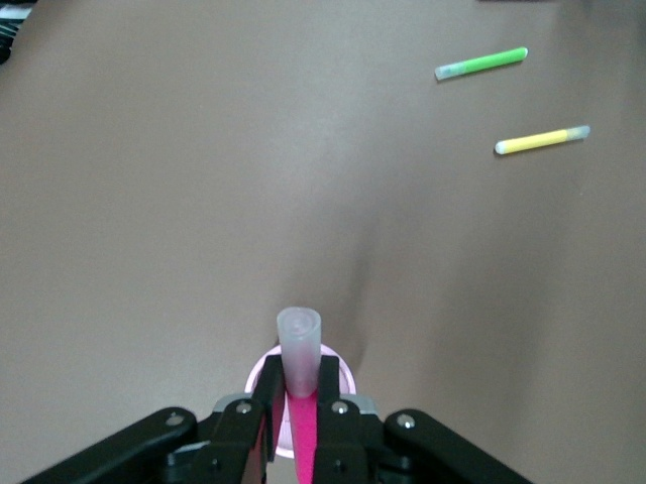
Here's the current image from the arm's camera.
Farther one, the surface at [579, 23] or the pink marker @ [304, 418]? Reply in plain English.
It's the surface at [579, 23].
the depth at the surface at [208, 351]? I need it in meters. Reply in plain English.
Roughly 0.404 m.
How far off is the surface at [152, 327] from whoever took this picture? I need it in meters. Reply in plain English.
Around 0.402 m.
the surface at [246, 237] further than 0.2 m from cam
yep
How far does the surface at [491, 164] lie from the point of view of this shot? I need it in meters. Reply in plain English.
Approximately 0.487 m.
